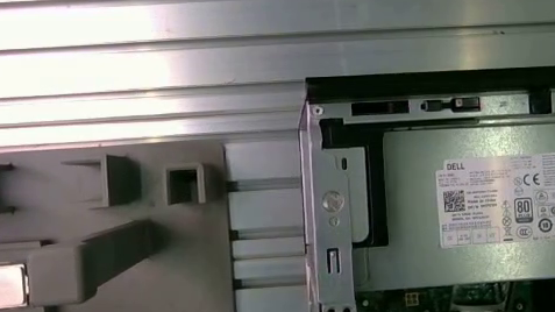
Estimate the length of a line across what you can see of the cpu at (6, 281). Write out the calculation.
True span ≈ 3.3 cm
Endpoints: (6, 264), (6, 307)
Span in the image = 307 - 264 = 43 px
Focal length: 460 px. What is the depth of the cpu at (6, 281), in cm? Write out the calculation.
Depth = focal length * true span / span in the image = 460 * 3.3 / 43 = 35.3 cm
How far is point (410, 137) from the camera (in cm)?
22.3
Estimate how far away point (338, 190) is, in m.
0.209
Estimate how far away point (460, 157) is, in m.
0.224
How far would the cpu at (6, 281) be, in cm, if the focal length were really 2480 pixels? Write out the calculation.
Depth = focal length * true span / span in the image = 2480 * 3.3 / 43 = 190.3 cm
